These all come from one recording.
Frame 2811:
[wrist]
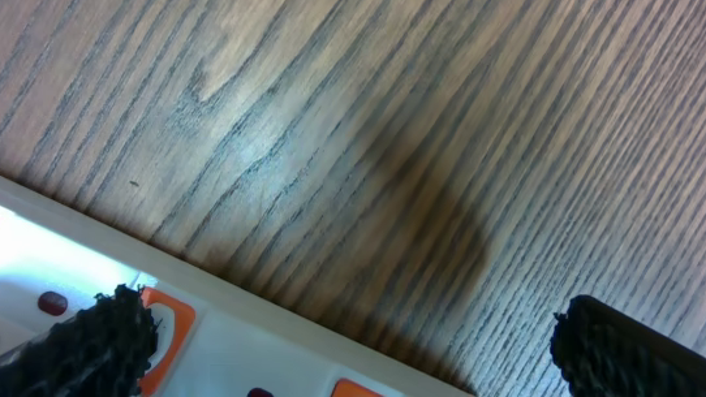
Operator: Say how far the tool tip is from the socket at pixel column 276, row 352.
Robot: 2.6 cm in a straight line.
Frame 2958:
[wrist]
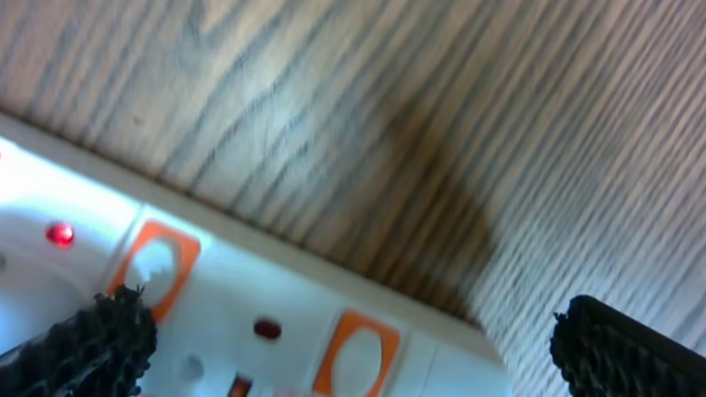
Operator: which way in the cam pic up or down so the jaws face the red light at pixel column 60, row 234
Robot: Shift up, then it points at the red light at pixel column 60, row 234.
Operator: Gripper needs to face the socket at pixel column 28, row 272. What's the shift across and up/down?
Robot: Jog 6.7 cm to the left and 1.6 cm up.
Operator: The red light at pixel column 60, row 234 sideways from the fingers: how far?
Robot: For the red light at pixel column 60, row 234: 7.2 cm to the left.
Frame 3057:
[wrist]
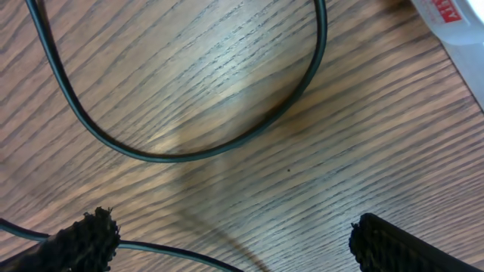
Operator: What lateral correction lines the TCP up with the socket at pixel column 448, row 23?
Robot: 7.6 cm to the right.
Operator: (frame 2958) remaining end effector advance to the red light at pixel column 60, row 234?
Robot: That'd be 1.1 cm.
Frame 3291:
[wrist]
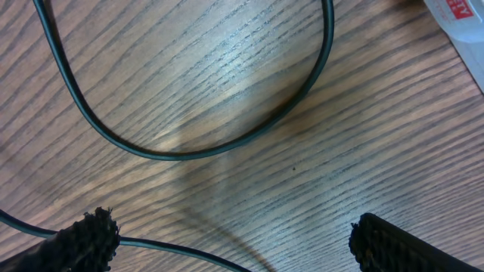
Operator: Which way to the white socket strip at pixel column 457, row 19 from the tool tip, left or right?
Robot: For the white socket strip at pixel column 457, row 19, it's right.
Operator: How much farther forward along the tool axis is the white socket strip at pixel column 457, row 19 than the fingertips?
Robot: Looks like 2.5 cm.
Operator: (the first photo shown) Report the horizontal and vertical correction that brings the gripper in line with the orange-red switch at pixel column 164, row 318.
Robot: 4.8 cm to the left and 0.6 cm down should do it.
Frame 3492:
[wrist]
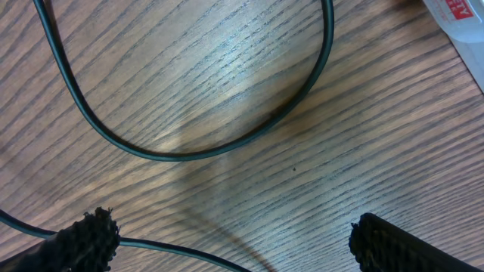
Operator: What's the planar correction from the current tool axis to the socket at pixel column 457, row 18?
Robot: Just 7.8 cm to the right and 7.3 cm up.
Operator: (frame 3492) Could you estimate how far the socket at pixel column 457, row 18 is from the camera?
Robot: The socket at pixel column 457, row 18 sits about 8.7 cm away.
